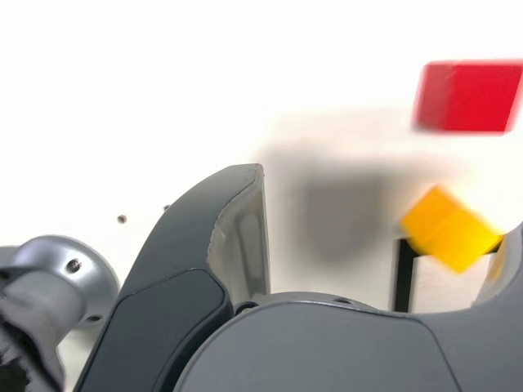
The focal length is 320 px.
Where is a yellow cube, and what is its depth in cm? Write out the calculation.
Location: (449, 227)
Endpoints: (432, 256), (468, 206)
Size in pixels = sqrt((468 - 432)^2 + (256 - 206)^2) = 62 px
Actual size: about 4.0 cm
Depth = focal length * actual size / size in pixels = 320 * 4.0 / 62 = 20.6 cm
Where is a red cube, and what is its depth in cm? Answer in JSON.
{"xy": [469, 95], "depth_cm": 17.8}
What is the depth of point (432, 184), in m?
0.240
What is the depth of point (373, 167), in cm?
23.9
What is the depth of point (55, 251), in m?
0.279
